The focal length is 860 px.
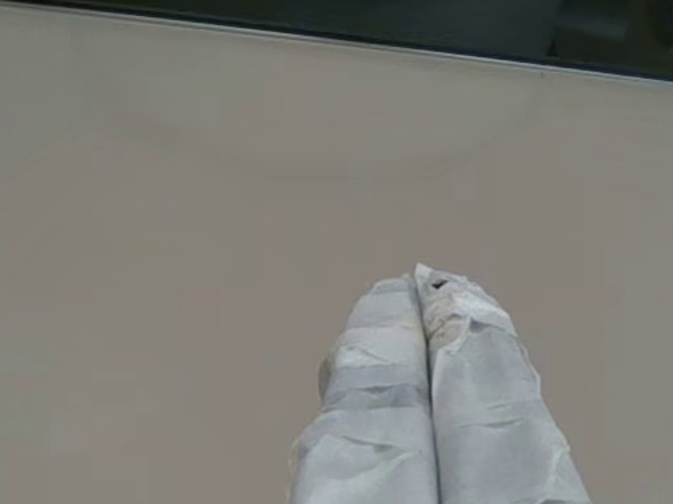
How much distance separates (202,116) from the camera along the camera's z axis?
0.364m

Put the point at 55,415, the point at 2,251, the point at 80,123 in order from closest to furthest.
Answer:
the point at 55,415 < the point at 2,251 < the point at 80,123

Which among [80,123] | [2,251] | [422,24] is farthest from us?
[422,24]

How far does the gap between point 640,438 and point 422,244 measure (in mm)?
104

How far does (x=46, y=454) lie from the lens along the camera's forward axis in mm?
249

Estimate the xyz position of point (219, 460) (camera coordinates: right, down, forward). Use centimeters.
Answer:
(-3.5, 6.2, 25.1)

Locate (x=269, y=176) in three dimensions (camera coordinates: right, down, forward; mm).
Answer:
(-26, -29, 340)

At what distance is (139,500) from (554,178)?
20.8 centimetres

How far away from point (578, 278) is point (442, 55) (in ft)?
0.463

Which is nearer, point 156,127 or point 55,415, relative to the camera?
point 55,415

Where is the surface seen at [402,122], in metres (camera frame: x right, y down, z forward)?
(0.028, -0.054, 0.370)

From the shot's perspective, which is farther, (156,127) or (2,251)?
(156,127)

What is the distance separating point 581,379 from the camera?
28.1 centimetres

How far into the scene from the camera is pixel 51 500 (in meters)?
0.239

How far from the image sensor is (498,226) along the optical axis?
1.081 feet

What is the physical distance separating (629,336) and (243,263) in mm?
137

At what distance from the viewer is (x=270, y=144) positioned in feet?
1.163

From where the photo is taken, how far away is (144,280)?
0.982 feet

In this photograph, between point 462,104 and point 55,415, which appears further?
point 462,104

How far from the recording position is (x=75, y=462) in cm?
24.8

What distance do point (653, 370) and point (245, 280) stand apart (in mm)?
143

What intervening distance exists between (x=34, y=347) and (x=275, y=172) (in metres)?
0.116

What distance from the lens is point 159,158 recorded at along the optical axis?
13.53 inches
